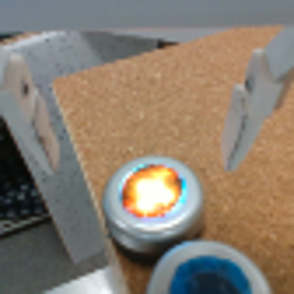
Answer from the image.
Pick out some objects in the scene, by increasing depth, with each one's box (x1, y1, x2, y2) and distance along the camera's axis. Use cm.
- blue and white container: [147, 242, 273, 294], 19.8 cm
- black keyboard: [0, 119, 49, 228], 163.1 cm

